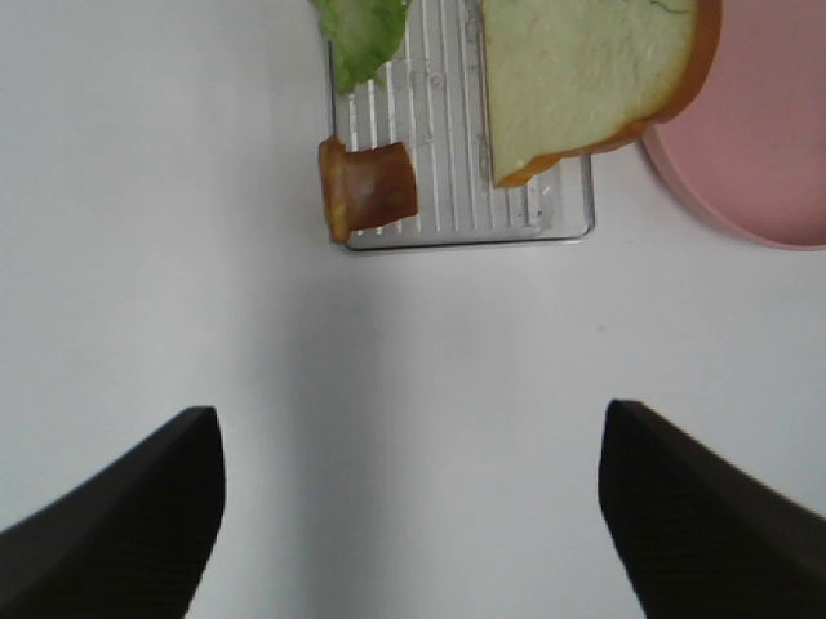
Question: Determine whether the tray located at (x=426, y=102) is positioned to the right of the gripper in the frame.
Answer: yes

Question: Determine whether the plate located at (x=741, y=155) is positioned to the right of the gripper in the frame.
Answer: yes

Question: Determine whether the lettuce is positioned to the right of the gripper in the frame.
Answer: no

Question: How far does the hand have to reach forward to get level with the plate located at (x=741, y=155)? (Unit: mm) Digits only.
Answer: 293

